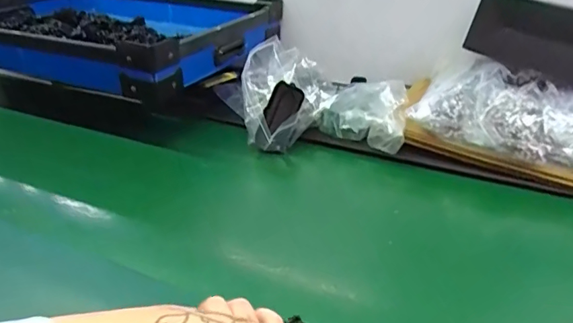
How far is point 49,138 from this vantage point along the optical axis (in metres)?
0.885

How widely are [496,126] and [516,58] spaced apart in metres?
0.154

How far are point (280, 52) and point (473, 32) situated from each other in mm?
313

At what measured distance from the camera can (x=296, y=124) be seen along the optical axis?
75.4cm

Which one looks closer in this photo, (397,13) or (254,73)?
(254,73)

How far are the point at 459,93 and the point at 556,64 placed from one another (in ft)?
0.579

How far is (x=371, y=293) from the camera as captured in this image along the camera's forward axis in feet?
2.449

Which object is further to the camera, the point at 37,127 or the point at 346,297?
the point at 37,127

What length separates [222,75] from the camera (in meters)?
1.061

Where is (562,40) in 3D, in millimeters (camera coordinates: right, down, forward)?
(434, -191, 730)

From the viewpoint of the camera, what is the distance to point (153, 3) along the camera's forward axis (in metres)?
1.134

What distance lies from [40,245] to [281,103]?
40.4 centimetres

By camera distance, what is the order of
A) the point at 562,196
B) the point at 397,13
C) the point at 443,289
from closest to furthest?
the point at 562,196 < the point at 443,289 < the point at 397,13

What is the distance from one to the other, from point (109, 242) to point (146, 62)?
270 millimetres

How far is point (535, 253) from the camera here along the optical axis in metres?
0.720

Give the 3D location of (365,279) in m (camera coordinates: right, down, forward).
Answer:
(0.126, 0.188, 0.742)

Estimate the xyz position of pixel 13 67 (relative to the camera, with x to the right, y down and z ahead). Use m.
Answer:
(-0.479, -0.165, 0.816)

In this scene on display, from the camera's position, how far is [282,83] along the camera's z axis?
75.0 cm

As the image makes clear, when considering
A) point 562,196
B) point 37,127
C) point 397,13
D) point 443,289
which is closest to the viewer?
point 562,196

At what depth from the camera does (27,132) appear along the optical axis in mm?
895

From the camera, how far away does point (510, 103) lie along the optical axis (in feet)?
2.225

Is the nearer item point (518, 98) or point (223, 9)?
point (518, 98)

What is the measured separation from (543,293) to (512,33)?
0.406 meters
